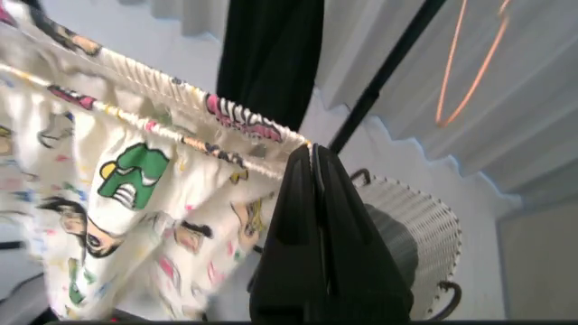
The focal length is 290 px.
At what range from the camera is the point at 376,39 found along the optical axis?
1.11m

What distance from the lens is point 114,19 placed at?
4.560 ft

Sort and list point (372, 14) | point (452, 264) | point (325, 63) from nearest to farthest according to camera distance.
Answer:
point (452, 264) < point (372, 14) < point (325, 63)

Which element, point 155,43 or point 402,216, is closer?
point 402,216

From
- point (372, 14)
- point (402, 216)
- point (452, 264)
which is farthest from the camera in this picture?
point (372, 14)

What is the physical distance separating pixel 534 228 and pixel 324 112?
100.6 centimetres

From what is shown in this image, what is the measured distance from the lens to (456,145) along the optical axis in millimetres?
1311

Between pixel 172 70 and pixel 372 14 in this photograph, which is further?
pixel 172 70

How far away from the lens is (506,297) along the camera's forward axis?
1161 mm

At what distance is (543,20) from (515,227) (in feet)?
2.79

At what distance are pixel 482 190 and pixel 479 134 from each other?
0.35 m

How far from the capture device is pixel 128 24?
1.40 m

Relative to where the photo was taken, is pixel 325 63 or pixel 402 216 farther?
pixel 325 63

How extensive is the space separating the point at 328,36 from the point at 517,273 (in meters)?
1.22

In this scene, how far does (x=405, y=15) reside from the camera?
101.7cm

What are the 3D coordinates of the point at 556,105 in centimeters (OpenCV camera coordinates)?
(93.4, -19.9, 100.6)

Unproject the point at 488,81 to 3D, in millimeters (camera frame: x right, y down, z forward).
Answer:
(730, -294, 1058)

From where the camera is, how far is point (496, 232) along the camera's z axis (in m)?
1.32

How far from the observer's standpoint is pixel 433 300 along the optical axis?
60.2cm

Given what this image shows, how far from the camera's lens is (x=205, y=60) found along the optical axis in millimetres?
1402

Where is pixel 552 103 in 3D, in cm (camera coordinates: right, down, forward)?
(91.9, -20.5, 100.7)

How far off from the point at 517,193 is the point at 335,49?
3.612ft

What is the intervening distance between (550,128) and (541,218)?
376 millimetres
